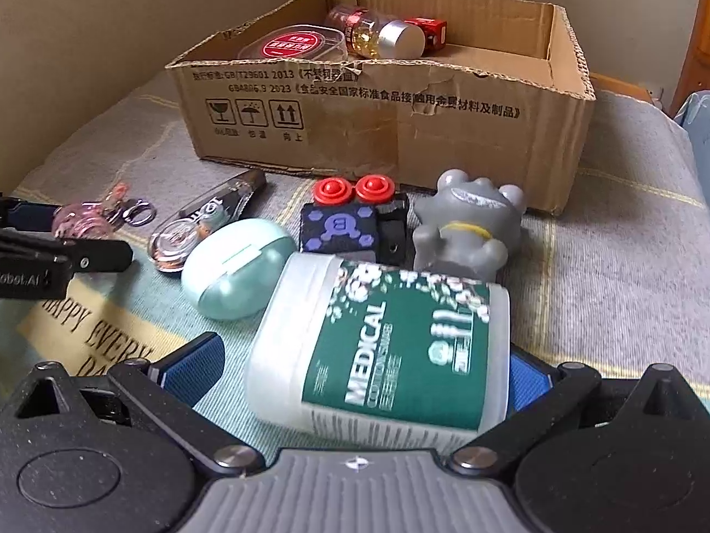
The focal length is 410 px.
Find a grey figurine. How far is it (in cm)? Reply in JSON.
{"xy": [469, 232], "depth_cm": 16.7}
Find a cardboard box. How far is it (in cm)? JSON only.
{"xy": [500, 106], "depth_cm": 18.1}
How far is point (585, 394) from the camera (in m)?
0.074
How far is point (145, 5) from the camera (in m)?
0.436
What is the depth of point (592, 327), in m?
0.170
